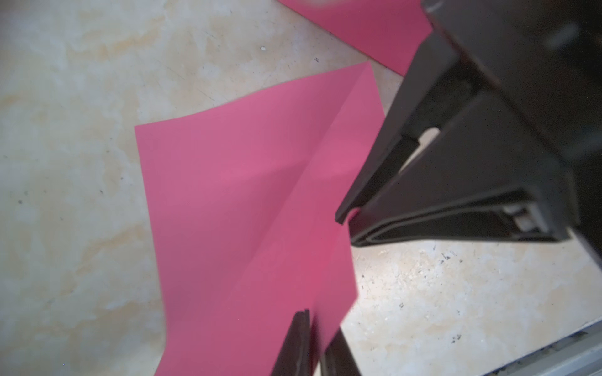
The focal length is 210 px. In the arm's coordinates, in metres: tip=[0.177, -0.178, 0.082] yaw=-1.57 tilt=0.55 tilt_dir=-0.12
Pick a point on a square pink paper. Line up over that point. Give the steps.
Square pink paper: pixel (243, 212)
Spot straight below the gripper: (305, 313)
Offset right in the image ≈ -0.042 m
Offset up in the image ≈ 0.043 m
Image right, in the arm's axes = (cos(yaw), sin(yaw)) = (cos(-1.57), sin(-1.57)) = (0.001, -1.000)
Image up, in the arm's axes = (-sin(yaw), cos(yaw)) = (1.000, 0.001)
Move = offset right × image right + offset up × image up = -0.042 × (0.001, -1.000) + 0.043 × (1.000, 0.001) = (0.043, 0.042) m
Goal = tip + move = (0.177, -0.178) + (0.043, 0.042) = (0.220, -0.136) m
Length of the move = √(0.043² + 0.042²) = 0.060 m
Lined up already (within 0.02 m)? 0.060 ≥ 0.02, so no
